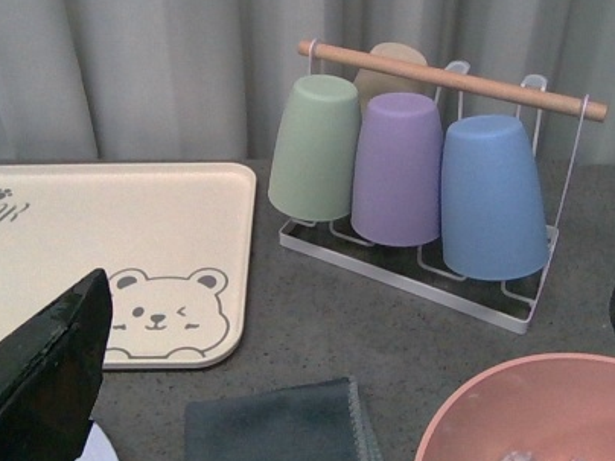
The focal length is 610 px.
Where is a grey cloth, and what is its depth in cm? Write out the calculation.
Position in the image: (294, 446)
Endpoints: (186, 441), (375, 441)
Apparent size = 375 - 186 = 189 px
True size ≈ 12.0 cm
Distance from the camera = focal length * true size / apparent size = 610 * 12.0 / 189 = 38.7 cm
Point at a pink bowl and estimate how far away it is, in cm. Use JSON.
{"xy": [554, 406], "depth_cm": 33.9}
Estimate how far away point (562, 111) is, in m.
0.436
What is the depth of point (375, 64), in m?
0.507
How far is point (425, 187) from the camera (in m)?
0.458
